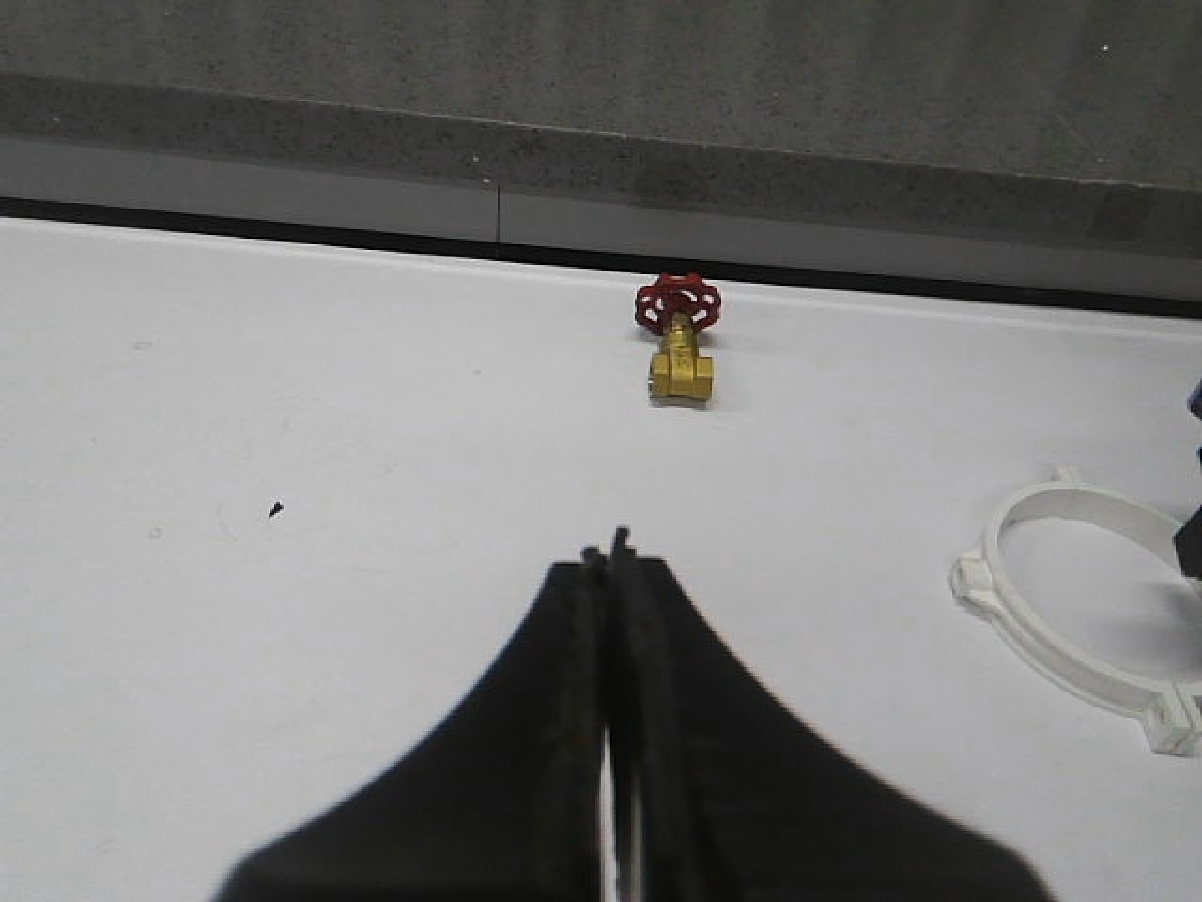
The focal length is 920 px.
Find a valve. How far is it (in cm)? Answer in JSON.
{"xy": [678, 305], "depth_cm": 54.2}
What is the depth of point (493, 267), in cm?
60.6
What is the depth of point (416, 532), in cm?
43.4
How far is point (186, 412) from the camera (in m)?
0.48
